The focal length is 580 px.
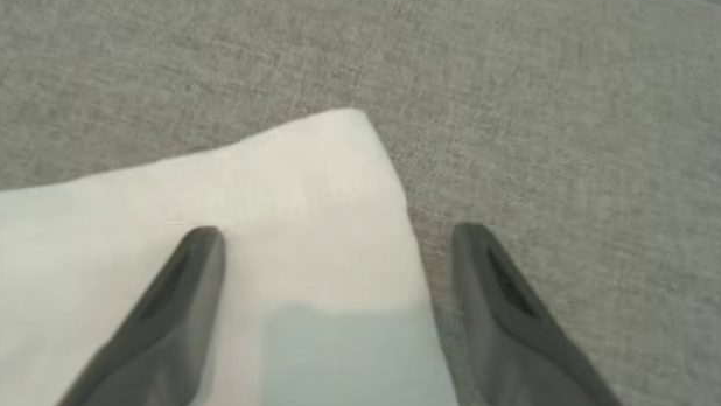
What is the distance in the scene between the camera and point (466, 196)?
0.115 meters

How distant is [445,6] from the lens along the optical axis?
0.451 feet

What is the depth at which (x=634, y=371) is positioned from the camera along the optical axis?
0.343ft

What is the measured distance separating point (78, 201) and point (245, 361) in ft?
0.144

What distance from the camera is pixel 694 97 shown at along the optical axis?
13.4 cm

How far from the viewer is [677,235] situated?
0.118 metres

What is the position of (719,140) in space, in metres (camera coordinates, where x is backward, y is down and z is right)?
(-0.130, -0.014, 0.078)

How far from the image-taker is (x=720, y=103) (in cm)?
13.5

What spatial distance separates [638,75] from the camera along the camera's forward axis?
0.444 ft

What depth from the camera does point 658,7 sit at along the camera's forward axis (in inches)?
5.78

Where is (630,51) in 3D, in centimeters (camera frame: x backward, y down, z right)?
(-13.8, -3.5, 6.3)

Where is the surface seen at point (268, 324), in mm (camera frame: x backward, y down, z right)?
(-100, 21, -16)

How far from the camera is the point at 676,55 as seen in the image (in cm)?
14.0

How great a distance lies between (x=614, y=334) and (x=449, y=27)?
74 millimetres
